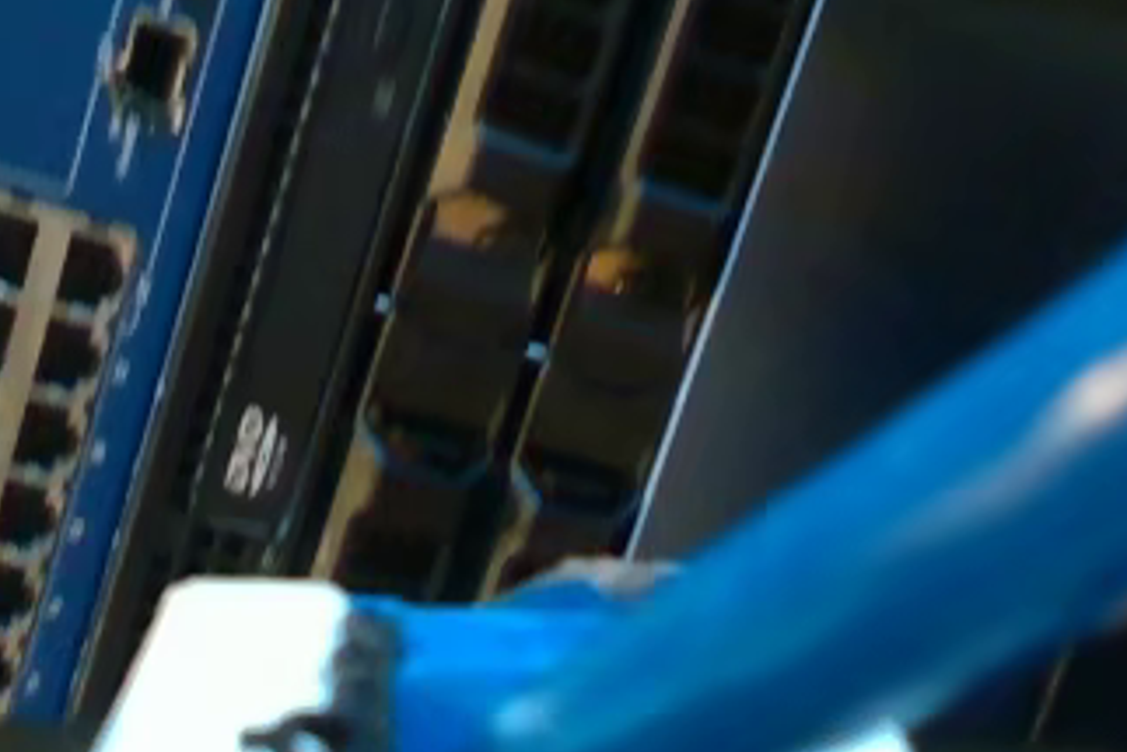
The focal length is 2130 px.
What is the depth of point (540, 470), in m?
0.37
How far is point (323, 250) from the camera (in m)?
0.35
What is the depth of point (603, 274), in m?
0.36
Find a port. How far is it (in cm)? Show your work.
Position in the image: (166, 43)
Edges: (144, 119), (163, 20)
Size in pixels = √((163 - 144)² + (119 - 20)²) = 101 px
Actual size ≈ 1.6 cm
Depth = focal length · actual size / size in pixels = 2130 · 1.6 / 101 = 33.7 cm
